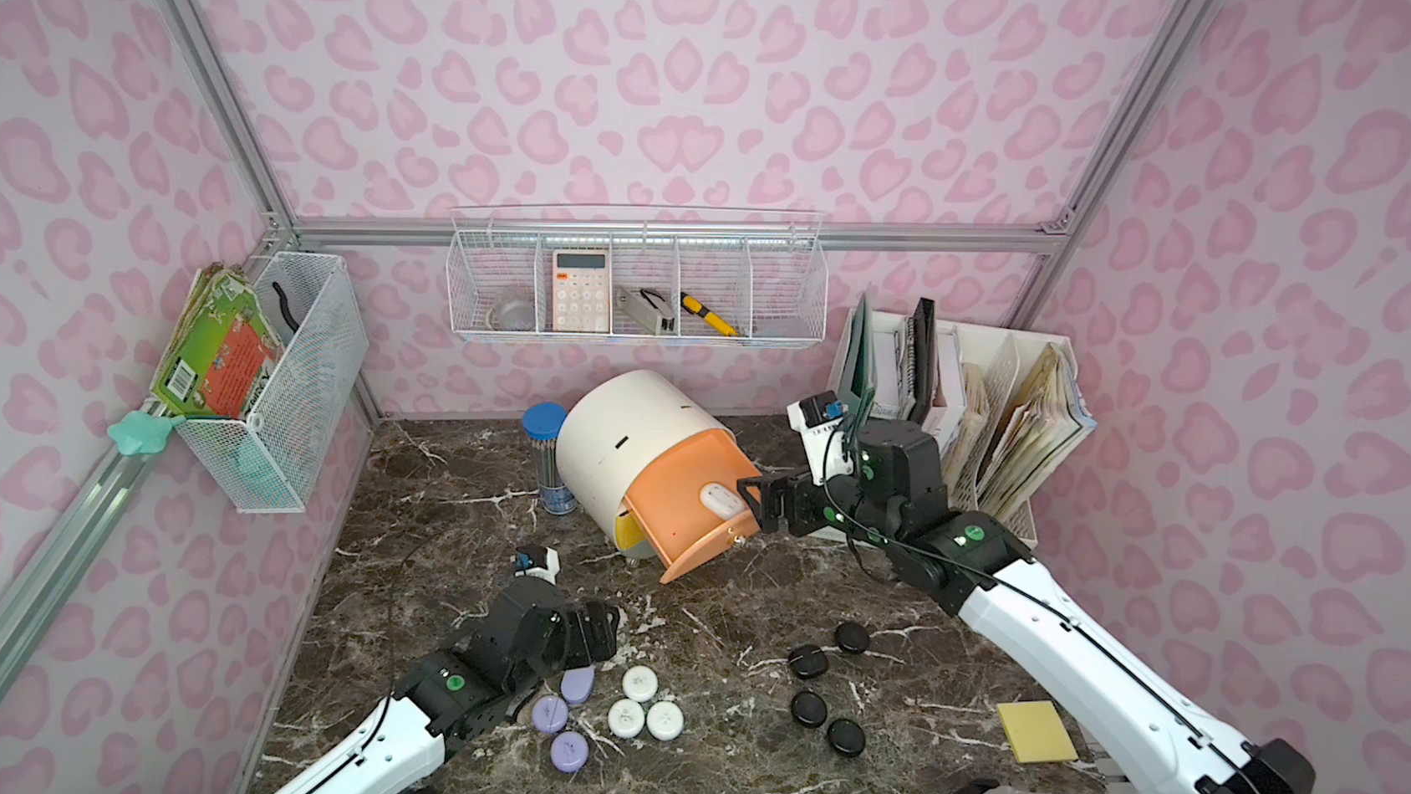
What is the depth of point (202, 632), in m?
0.81
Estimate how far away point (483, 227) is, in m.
0.95
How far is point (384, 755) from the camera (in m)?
0.50
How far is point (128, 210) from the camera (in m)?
0.70
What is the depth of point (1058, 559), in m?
1.04
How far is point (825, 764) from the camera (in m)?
0.82
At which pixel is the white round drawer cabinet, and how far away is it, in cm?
(613, 426), 93.1 cm
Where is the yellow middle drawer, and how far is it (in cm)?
(628, 532), 88.1 cm
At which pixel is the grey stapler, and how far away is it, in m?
(654, 320), 0.912 m
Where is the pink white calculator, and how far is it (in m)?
(581, 299), 0.973 m
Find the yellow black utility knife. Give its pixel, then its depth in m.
(694, 306), 1.004 m
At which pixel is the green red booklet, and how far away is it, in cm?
(223, 347), 74.6 cm
